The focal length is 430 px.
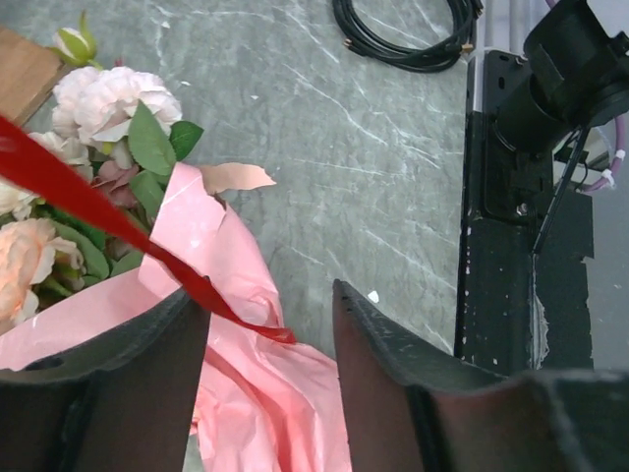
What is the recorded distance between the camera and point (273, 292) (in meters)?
0.28

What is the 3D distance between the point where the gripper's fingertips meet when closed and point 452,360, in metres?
0.08

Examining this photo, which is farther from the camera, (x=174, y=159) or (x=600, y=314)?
(x=600, y=314)

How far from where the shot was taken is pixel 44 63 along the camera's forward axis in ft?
1.20

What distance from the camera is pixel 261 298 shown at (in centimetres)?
28.0

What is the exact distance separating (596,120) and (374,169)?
0.17 meters

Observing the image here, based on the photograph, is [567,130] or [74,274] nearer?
[74,274]

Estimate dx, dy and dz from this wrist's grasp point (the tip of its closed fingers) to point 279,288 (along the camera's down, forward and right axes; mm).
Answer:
(25, 198, -13)

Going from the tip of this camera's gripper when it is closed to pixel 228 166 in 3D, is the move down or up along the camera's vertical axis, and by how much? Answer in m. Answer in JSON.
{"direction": "up", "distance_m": 0.072}

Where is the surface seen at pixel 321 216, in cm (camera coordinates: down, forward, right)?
(-1.7, 37.6, 0.6)

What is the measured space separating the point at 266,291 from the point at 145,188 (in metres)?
0.11

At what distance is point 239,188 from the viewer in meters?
0.34

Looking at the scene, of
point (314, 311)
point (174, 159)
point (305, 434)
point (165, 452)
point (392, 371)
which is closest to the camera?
point (392, 371)

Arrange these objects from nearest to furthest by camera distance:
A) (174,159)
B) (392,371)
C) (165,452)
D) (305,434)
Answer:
(392,371)
(165,452)
(305,434)
(174,159)

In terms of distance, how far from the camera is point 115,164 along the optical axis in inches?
12.04

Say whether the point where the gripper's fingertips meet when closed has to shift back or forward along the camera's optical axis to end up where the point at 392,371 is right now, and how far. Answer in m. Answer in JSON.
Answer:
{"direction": "back", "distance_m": 0.077}

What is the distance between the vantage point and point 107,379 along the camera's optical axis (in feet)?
0.21

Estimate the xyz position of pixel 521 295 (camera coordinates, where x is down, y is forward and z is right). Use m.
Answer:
(0.052, 0.382, 0.181)

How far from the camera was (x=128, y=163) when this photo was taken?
0.30 metres

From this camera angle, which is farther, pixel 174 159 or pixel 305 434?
pixel 174 159

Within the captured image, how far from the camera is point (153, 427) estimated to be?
8.4cm

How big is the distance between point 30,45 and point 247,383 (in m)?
0.36

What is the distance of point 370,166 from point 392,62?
0.409ft

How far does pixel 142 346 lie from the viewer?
0.08 m

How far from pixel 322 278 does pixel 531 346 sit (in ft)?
0.61

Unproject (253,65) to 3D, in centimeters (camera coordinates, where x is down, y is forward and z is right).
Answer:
(-17.0, 42.0, -6.2)

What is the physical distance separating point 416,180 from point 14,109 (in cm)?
36.3
